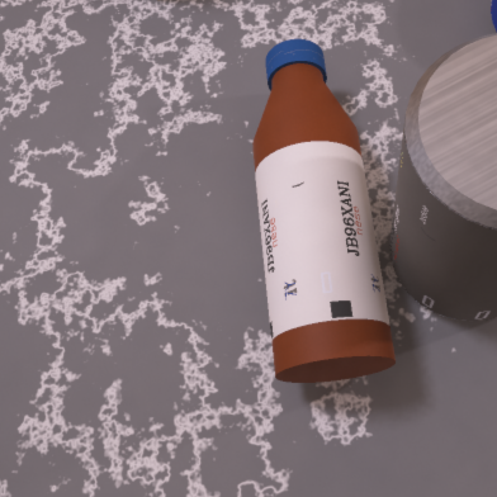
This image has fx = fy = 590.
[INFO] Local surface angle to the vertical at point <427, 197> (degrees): 1
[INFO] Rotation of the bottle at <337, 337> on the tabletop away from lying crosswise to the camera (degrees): 85
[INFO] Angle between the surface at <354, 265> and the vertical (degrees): 58
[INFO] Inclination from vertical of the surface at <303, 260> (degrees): 75
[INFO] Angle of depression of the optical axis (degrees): 65
